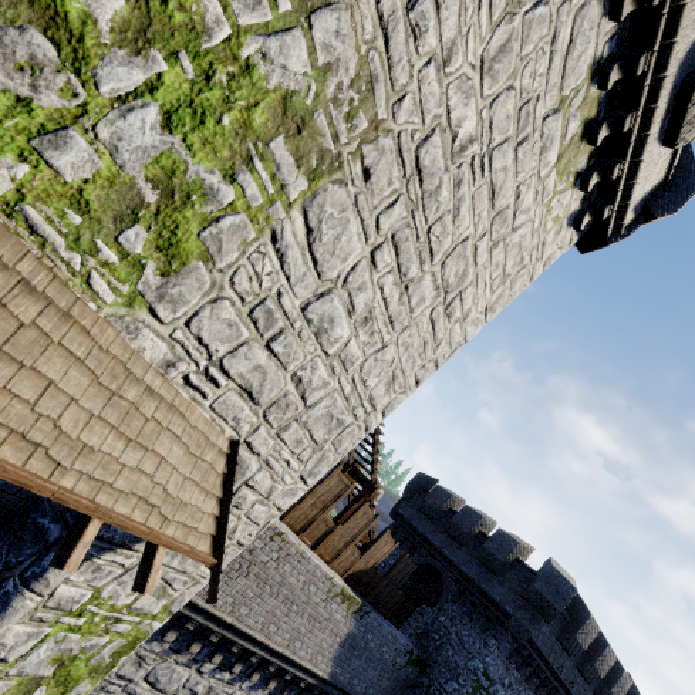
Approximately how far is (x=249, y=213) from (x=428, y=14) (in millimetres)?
2854

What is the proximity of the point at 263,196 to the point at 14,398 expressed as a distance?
284 centimetres

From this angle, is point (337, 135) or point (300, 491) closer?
point (337, 135)

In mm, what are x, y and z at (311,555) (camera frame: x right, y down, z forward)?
(-981, 5912, 12941)

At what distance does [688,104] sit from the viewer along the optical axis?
8556mm

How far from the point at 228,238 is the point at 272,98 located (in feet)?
4.51

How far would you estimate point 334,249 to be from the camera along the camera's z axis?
18.9 ft

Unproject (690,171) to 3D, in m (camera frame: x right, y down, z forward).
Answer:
(8.43, -4.33, 10.88)

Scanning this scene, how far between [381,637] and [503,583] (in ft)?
22.2

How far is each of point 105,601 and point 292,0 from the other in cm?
763

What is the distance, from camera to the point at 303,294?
5826 millimetres

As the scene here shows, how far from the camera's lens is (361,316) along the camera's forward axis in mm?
6804

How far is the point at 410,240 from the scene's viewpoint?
660 cm

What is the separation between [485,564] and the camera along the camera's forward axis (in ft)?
68.6

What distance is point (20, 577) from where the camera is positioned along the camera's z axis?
17.4 ft

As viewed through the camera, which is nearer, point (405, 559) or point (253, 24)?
point (253, 24)

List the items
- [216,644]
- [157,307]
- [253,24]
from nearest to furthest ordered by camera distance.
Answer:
[253,24]
[157,307]
[216,644]

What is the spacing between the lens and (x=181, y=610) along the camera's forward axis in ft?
36.2

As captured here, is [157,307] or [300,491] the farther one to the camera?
[300,491]

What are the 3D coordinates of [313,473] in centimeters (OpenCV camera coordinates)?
(-60, 231, 832)

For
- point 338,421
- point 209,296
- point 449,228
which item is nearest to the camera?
point 209,296

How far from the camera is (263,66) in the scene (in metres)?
4.08

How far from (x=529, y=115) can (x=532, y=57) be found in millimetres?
819
